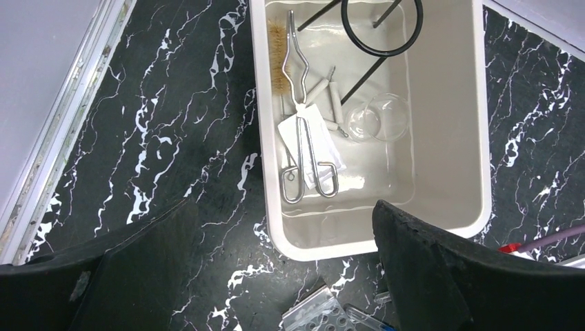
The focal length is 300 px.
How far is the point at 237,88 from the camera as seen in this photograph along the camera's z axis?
1.262ft

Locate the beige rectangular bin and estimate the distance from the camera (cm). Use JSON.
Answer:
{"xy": [481, 138], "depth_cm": 27.8}

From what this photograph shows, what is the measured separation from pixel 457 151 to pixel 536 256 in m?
0.307

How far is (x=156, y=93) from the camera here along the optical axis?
371 millimetres

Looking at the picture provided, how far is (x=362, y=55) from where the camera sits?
40.4 centimetres

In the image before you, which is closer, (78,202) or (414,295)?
(414,295)

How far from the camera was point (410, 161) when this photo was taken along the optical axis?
14.97 inches

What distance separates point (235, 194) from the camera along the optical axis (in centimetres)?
39.0

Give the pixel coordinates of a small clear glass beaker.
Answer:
[376, 118]

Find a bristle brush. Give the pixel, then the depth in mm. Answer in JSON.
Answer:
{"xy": [279, 62], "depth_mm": 373}

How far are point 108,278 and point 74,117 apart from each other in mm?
364

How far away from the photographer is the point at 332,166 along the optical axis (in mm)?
401

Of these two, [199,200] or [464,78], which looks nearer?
[464,78]

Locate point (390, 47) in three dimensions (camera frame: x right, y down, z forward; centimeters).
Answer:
(13.8, -16.2, 39.8)

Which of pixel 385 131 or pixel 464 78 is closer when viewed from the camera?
pixel 464 78

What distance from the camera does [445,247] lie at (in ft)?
0.275

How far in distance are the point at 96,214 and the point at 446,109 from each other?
426 millimetres

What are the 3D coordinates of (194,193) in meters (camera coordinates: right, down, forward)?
(-0.119, 0.032, 0.383)

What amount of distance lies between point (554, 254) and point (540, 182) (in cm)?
11.8

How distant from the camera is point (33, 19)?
0.997 feet
